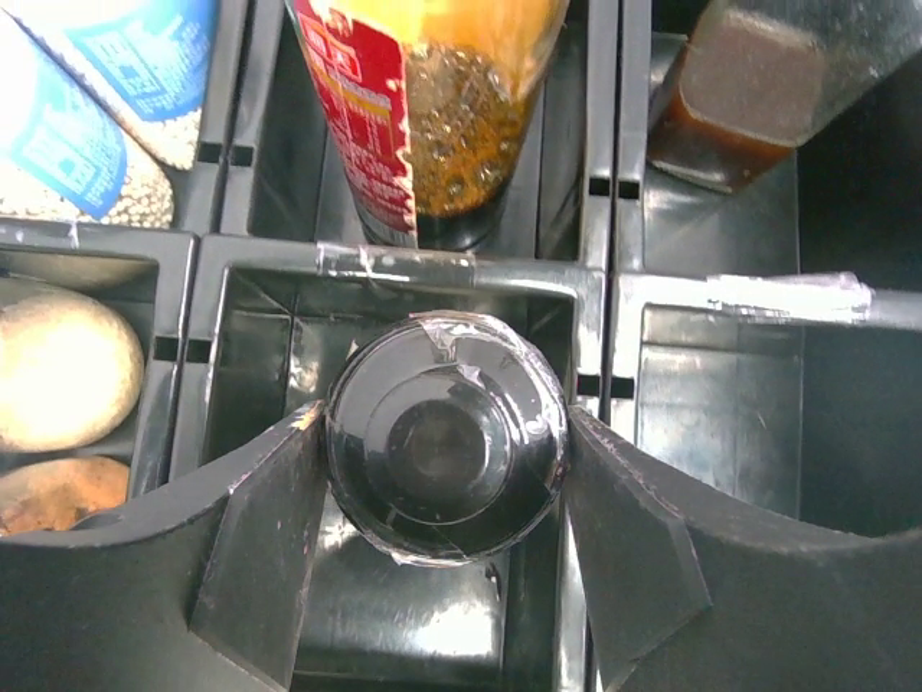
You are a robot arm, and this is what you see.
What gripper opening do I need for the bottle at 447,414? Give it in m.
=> 0.055
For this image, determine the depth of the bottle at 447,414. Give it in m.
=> 0.121
